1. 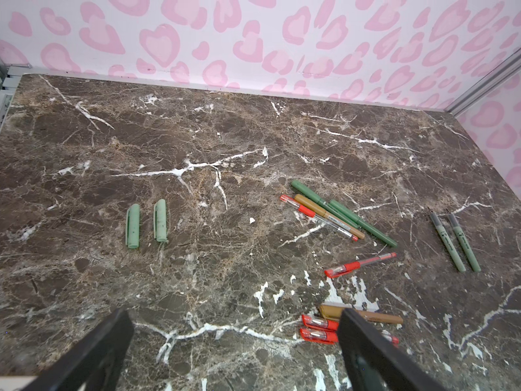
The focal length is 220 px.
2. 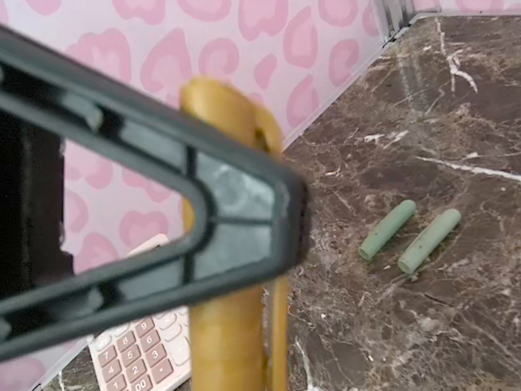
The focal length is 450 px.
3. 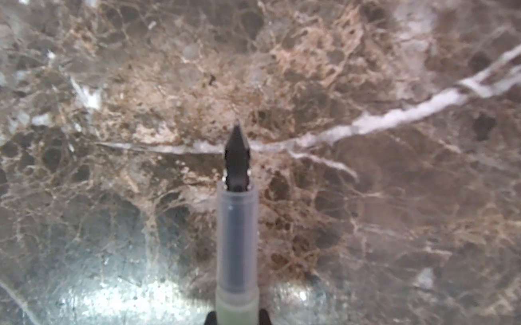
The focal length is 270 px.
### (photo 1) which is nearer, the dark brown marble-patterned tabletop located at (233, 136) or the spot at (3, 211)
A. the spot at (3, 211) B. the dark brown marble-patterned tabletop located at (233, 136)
A

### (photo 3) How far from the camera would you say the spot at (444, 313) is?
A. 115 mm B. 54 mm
A

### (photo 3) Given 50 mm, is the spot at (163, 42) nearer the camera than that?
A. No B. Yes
A

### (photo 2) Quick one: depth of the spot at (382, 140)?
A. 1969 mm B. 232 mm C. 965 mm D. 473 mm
D

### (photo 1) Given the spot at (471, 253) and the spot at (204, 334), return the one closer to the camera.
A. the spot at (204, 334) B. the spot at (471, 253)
A

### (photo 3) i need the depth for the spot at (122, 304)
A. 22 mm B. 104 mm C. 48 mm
B

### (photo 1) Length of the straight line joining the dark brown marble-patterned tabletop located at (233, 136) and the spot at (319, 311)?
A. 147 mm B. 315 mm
B

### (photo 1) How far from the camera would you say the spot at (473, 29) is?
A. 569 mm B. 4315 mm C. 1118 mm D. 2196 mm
A

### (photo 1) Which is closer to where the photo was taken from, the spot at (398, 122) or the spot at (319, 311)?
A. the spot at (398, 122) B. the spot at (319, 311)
B

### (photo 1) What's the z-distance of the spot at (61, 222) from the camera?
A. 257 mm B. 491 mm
A

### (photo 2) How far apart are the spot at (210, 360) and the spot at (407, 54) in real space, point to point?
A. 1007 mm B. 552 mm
B

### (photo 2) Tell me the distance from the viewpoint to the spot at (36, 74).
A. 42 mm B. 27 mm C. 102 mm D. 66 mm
D

